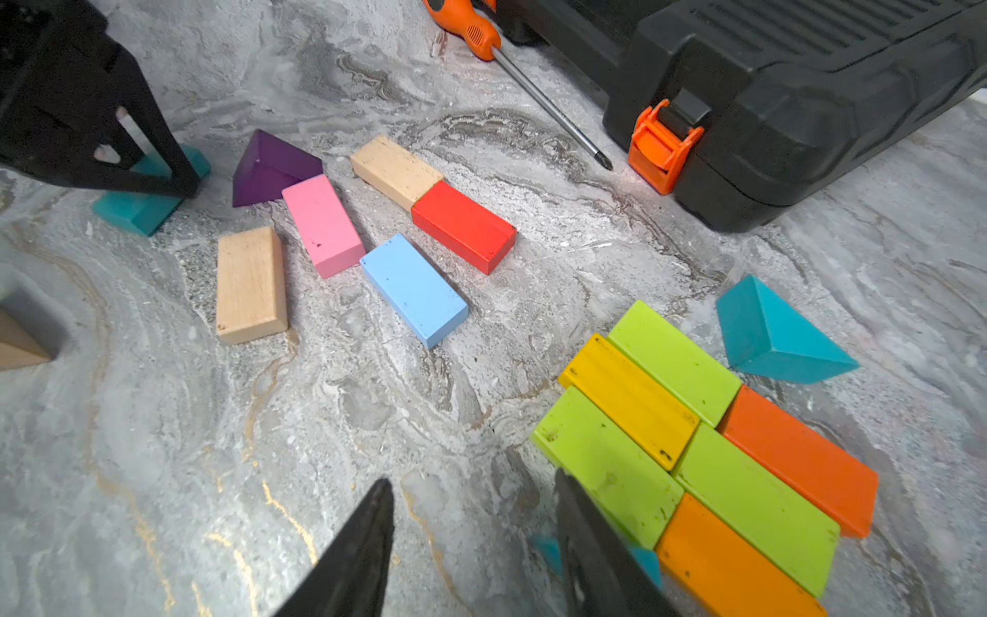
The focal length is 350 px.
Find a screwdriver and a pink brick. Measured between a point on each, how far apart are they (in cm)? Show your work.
Screwdriver: pixel (460, 26), depth: about 30.5 cm
Pink brick: pixel (330, 238), depth: about 19.7 cm
Gap in the image plane: about 20.5 cm
Depth gap = 30.5 - 19.7 = 10.8 cm
Total distance = sqrt(gap in the image plane^2 + depth gap^2) = sqrt(20.5^2 + 10.8^2) = 23.2 cm
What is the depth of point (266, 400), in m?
0.169
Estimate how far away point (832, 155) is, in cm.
17.2
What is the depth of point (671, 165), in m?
0.212
